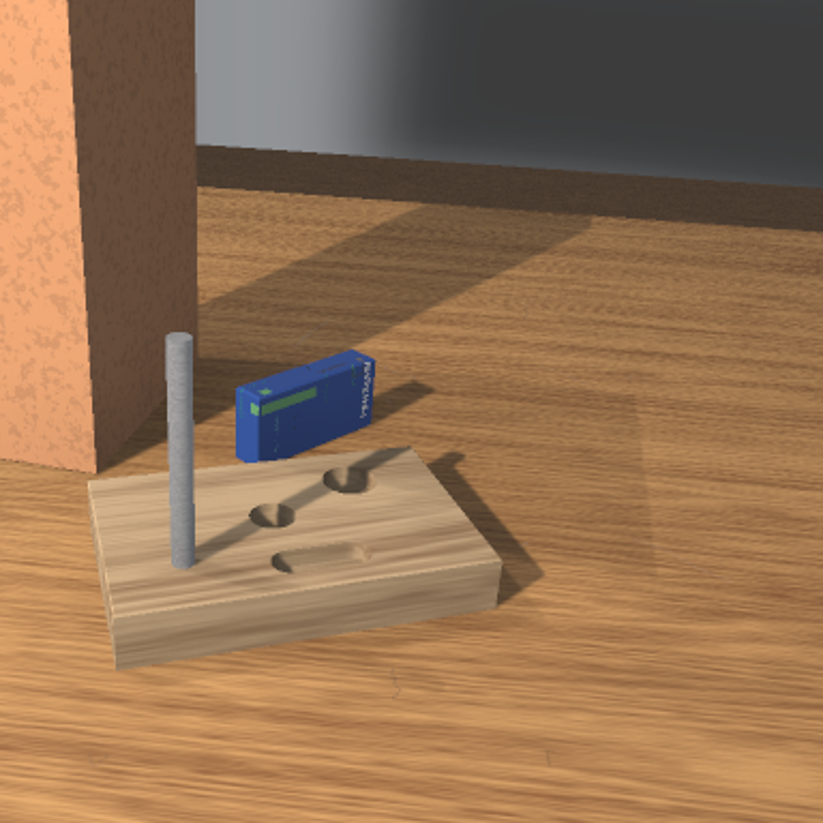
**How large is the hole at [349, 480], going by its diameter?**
0.7 inches

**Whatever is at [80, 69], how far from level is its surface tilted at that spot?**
89 deg

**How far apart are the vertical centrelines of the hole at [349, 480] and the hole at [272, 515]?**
1.2 inches

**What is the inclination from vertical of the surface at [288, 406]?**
0 deg

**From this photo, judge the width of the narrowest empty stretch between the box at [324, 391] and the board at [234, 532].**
0.9 inches

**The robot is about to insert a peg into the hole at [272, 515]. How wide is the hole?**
0.5 inches

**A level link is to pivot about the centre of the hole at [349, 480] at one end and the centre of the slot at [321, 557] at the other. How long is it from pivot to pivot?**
1.7 inches

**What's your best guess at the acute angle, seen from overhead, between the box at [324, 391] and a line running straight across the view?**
48 deg

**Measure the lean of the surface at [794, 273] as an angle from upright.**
90 deg

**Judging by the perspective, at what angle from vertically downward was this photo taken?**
64 deg

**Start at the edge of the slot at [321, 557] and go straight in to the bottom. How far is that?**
0.2 inches

